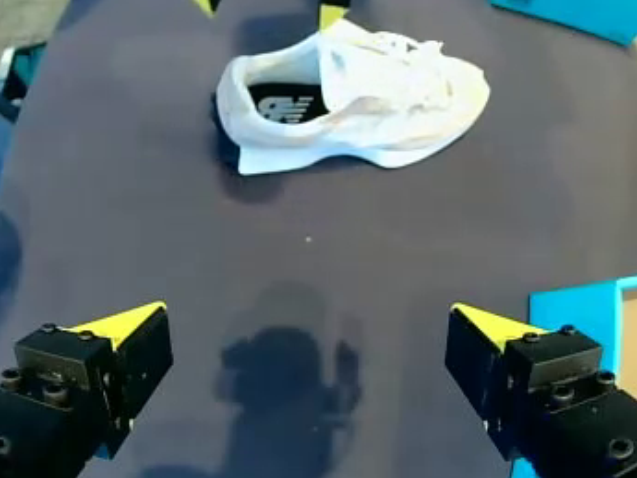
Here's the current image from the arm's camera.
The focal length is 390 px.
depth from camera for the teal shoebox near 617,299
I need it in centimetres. Around 24.8 cm.
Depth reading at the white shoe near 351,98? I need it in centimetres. About 29.2 cm.
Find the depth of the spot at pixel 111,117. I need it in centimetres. 39.5 cm, roughly.
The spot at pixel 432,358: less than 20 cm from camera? No.
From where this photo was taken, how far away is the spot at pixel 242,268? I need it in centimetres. Roughly 37.8 cm.
